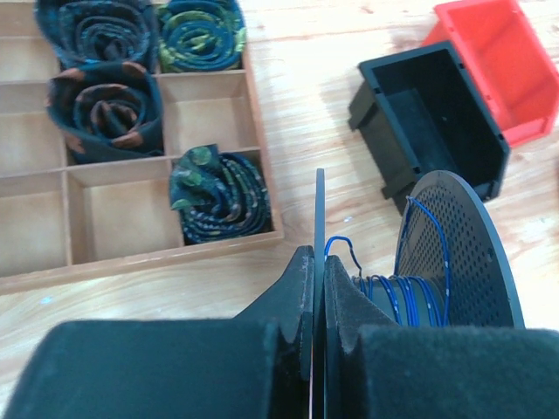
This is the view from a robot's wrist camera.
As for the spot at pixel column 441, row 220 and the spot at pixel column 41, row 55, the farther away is the spot at pixel column 41, row 55.
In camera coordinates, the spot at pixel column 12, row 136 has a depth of 38.2 centimetres.
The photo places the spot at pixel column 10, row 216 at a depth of 36.3 centimetres.
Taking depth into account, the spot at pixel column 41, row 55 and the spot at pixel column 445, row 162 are 45.3 centimetres apart.
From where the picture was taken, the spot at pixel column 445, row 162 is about 44.2 centimetres away.
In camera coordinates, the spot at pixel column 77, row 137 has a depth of 31.1 centimetres.
